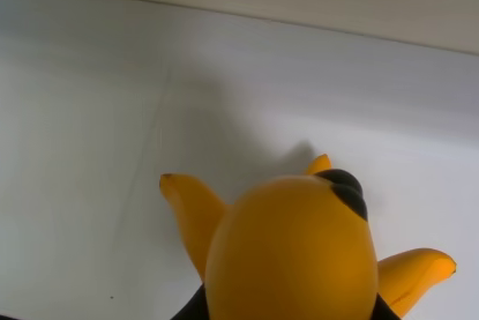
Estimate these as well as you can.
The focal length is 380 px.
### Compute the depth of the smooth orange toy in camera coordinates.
7 centimeters.

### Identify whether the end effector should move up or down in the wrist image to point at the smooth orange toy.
Up.

